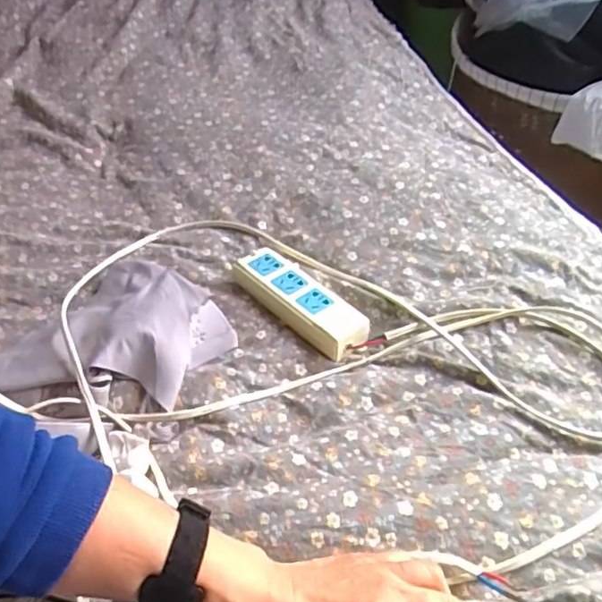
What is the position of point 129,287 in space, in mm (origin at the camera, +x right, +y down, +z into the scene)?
(-199, -15, 676)

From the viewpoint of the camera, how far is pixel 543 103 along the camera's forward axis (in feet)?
3.786

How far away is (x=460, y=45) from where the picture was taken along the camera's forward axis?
51.17 inches

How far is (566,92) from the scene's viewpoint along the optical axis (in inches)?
44.48

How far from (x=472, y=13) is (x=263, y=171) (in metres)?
0.883

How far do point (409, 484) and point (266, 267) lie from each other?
0.309m

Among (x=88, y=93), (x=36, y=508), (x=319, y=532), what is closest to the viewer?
(x=36, y=508)

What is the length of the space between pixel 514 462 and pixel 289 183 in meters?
0.473

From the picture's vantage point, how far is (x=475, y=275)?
0.659 meters

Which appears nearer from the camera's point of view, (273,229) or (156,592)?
(156,592)

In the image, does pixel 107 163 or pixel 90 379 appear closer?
pixel 90 379

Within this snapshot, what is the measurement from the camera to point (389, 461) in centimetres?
49.3

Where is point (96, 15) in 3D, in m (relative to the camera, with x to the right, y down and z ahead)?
(-0.462, -0.642, 1.318)

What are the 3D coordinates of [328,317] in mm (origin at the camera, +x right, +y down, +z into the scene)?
(29, 18, 612)

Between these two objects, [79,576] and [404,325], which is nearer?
[79,576]

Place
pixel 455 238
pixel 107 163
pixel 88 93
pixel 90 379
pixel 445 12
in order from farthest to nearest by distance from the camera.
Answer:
pixel 445 12 → pixel 88 93 → pixel 107 163 → pixel 455 238 → pixel 90 379

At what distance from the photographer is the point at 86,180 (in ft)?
3.008

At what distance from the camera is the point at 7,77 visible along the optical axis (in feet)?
3.861

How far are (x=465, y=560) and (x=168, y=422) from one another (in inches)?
11.36

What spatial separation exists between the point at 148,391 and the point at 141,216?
334 mm

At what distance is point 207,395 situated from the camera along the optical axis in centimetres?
57.5

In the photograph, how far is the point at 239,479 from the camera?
1.667 feet

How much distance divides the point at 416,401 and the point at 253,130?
0.527m
